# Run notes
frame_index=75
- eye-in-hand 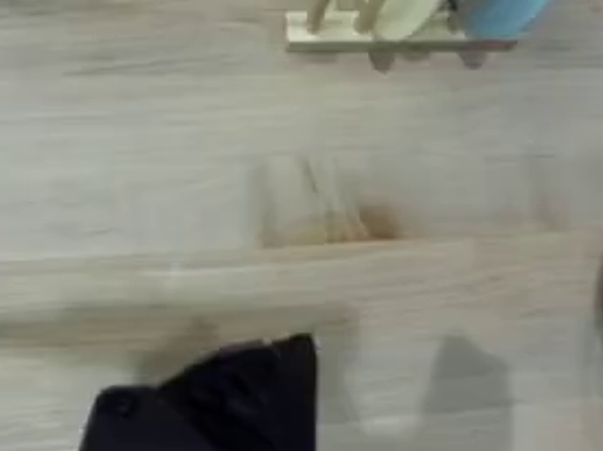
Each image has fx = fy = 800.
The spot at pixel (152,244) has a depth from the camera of 16 in.
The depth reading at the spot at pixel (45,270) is 15 in.
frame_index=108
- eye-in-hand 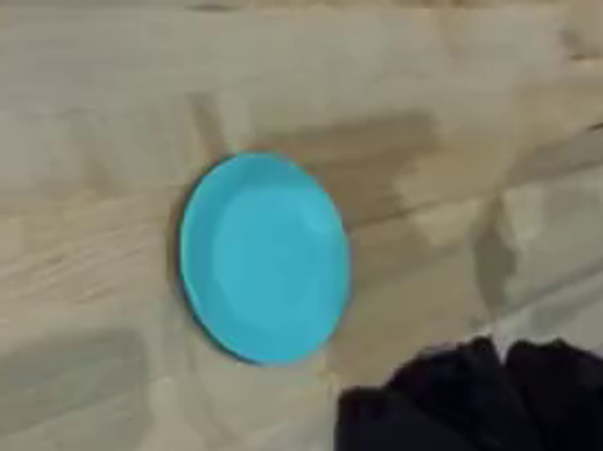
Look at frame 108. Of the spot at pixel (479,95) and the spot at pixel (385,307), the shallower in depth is the spot at pixel (385,307).
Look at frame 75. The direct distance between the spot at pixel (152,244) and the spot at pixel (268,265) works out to 2 in.
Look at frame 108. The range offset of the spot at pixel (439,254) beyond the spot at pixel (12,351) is 8 in.
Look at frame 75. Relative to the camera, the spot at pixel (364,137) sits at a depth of 17 in.
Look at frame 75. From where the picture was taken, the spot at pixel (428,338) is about 16 in away.
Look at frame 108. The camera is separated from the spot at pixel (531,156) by 25 in.
